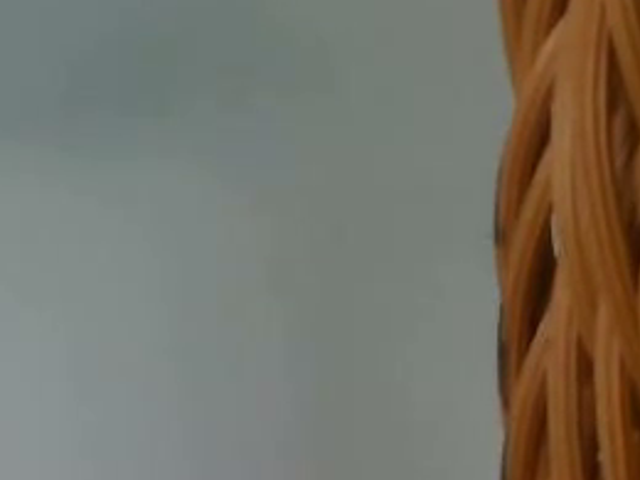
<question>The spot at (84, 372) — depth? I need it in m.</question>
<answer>The camera is 0.258 m from the spot at (84, 372).</answer>
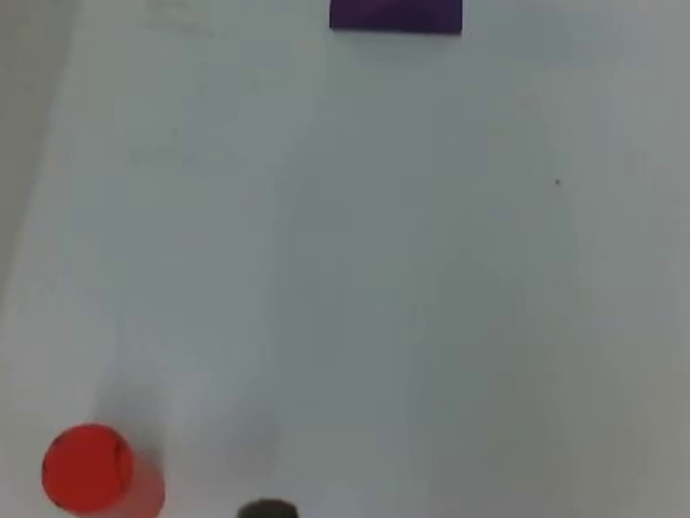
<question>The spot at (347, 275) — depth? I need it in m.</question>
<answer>The camera is 0.426 m from the spot at (347, 275).</answer>
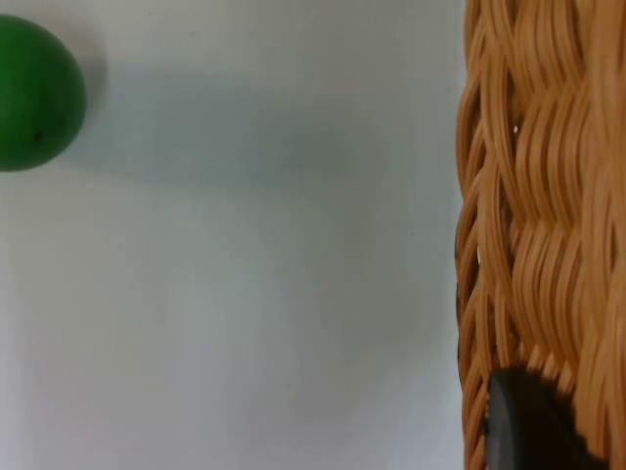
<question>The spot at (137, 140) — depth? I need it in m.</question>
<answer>The camera is 0.222 m from the spot at (137, 140).</answer>
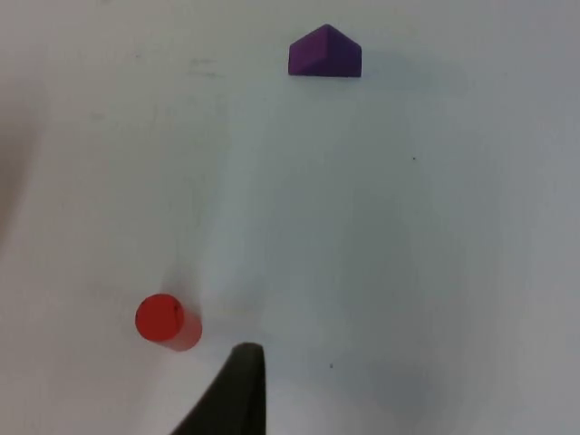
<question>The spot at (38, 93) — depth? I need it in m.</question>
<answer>The camera is 0.450 m from the spot at (38, 93).</answer>
